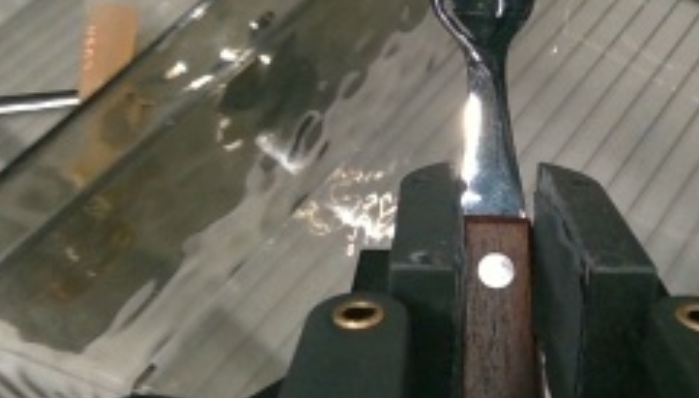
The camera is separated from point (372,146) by 22 centimetres.
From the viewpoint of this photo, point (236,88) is 17 centimetres away.
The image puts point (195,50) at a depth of 17 centimetres.
